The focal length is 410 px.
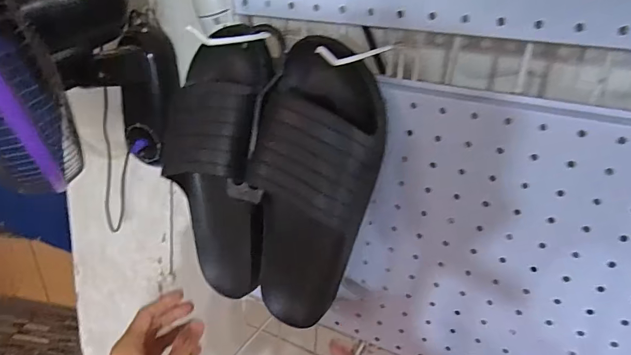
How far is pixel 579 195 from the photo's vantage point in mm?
316

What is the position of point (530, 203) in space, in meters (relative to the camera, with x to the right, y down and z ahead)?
(0.178, 0.021, 0.337)

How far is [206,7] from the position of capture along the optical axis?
569 millimetres

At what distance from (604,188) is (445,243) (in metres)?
0.135

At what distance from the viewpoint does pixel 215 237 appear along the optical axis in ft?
1.466

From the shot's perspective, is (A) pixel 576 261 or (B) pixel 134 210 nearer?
(A) pixel 576 261

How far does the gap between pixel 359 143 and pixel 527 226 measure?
0.525 feet

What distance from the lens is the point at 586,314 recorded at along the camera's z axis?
351 millimetres

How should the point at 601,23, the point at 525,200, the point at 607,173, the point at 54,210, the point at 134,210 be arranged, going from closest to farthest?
the point at 601,23
the point at 607,173
the point at 525,200
the point at 134,210
the point at 54,210

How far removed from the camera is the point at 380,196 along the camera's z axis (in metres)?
0.397

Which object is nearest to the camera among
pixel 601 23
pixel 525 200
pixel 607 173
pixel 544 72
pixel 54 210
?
pixel 601 23

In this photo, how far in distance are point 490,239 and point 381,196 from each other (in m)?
0.105

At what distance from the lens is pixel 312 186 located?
34.0 centimetres

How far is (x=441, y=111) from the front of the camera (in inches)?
13.44

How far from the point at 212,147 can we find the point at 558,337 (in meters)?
0.359

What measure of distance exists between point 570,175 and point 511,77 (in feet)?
0.717

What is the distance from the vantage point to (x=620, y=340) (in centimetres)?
34.5

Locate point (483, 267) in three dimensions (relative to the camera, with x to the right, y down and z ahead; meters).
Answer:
(0.155, 0.083, 0.376)

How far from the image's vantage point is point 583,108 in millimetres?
299

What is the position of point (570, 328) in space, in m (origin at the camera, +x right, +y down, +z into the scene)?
(0.225, 0.134, 0.361)

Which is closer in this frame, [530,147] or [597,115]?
[597,115]

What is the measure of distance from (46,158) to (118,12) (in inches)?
9.80

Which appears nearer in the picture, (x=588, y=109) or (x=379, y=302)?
(x=588, y=109)
